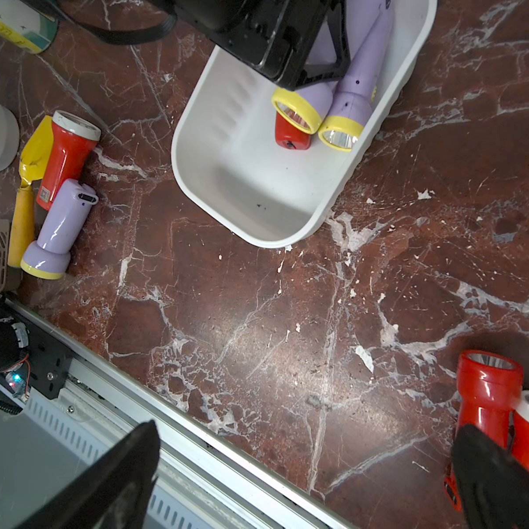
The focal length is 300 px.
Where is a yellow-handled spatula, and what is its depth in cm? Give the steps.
Pixel: (26, 196)
Edges: (13, 266), (42, 119)
Apparent size = sqrt((42 - 13)^2 + (266 - 119)^2) = 150 px
Physical size ≈ 19.4 cm
Depth = focal length * physical size / apparent size = 300 * 19.4 / 150 = 38.8 cm
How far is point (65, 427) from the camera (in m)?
0.406
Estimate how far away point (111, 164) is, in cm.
39.1
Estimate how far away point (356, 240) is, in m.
0.301
